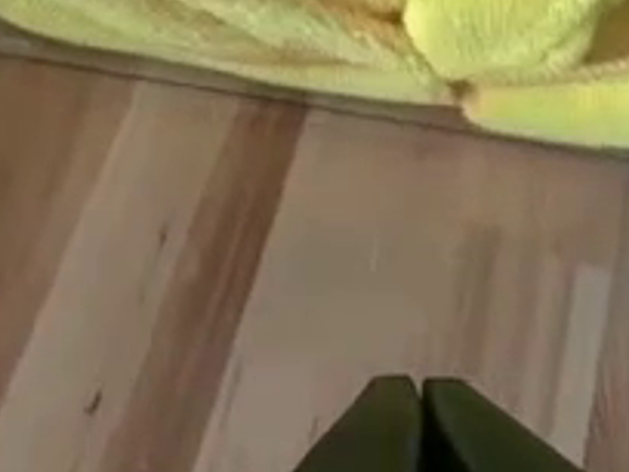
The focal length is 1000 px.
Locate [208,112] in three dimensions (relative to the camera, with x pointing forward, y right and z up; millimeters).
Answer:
(258, -27, 32)

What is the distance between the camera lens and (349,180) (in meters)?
0.26

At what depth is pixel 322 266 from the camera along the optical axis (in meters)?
0.25

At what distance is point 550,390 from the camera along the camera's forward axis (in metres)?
0.24

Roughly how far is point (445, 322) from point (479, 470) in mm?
167

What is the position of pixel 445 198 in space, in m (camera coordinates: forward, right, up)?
(0.259, 0.034, 0.010)

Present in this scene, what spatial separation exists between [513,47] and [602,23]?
0.070ft

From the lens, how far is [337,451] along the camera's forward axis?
8.3 cm

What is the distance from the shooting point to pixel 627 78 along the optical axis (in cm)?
23.8

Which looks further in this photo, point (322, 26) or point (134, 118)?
point (134, 118)

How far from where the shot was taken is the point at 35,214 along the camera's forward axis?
239mm

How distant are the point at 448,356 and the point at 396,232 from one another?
34mm

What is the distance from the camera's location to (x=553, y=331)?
249 mm

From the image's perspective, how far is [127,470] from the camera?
0.22 meters

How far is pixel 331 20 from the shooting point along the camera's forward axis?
8.80 inches

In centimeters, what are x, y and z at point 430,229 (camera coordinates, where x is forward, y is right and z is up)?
(25.5, 3.0, 0.1)

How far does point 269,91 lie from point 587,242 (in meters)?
0.09

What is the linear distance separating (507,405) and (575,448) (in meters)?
0.02

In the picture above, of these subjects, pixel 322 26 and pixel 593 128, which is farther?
pixel 593 128

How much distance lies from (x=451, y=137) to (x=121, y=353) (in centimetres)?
10.4
